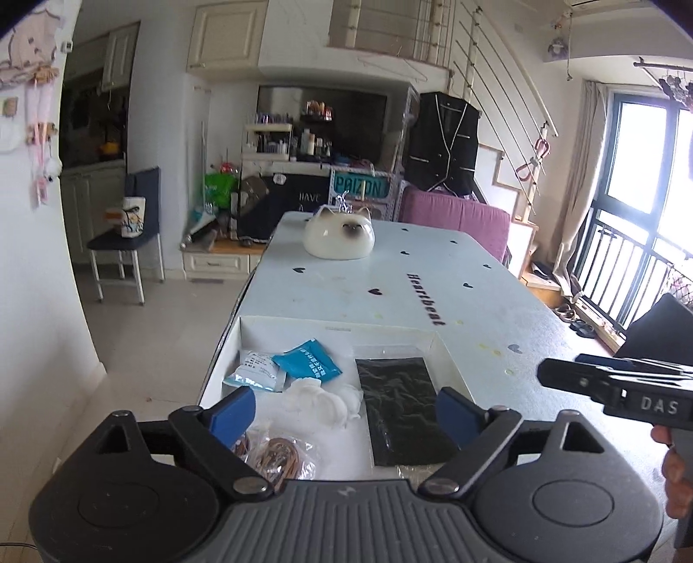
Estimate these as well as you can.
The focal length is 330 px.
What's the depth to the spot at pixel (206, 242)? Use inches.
About 81.4 in
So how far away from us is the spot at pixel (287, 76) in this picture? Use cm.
About 169.8 cm
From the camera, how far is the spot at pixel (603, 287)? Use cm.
About 216.1 cm
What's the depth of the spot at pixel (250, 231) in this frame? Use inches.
About 83.0 in
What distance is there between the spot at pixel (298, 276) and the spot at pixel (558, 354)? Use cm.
About 53.2 cm
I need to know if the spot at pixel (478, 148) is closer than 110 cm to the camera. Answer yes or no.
No
